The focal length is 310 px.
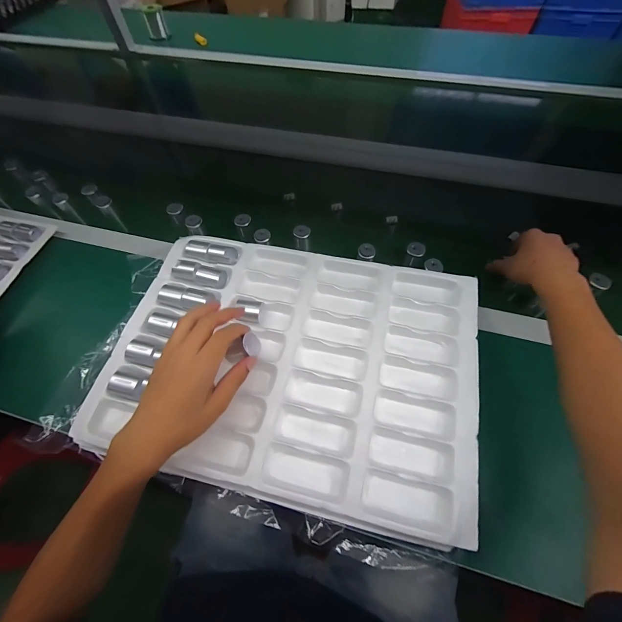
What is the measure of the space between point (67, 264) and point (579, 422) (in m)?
0.792

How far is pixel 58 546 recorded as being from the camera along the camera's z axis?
29.3 centimetres

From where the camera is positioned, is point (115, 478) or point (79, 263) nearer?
point (115, 478)

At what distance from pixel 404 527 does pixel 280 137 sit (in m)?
0.982

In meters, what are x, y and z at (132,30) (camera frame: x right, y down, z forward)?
(-0.550, -0.863, 0.949)

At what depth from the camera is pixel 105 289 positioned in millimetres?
644

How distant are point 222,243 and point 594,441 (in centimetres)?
50.2

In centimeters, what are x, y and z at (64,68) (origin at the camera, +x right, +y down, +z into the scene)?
(-110.3, -108.5, 138.2)

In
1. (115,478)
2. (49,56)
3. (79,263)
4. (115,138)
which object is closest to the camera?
(115,478)

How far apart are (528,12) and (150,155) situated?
89.25 inches

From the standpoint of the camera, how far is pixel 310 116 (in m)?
2.175

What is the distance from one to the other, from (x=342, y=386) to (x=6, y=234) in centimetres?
67.3

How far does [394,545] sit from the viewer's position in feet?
1.097

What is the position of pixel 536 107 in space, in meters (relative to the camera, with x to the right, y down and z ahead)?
(1.136, -1.025, 1.556)

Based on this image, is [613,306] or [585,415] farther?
[613,306]

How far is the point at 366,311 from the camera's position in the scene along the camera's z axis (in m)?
0.432

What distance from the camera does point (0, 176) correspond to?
65.6 centimetres

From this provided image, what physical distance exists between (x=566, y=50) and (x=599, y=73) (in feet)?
0.581

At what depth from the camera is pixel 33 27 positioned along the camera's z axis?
116.7 centimetres

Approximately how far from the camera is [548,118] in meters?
1.580

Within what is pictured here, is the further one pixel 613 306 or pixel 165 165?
pixel 165 165

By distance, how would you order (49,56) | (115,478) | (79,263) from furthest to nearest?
(49,56) → (79,263) → (115,478)

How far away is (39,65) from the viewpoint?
1309mm
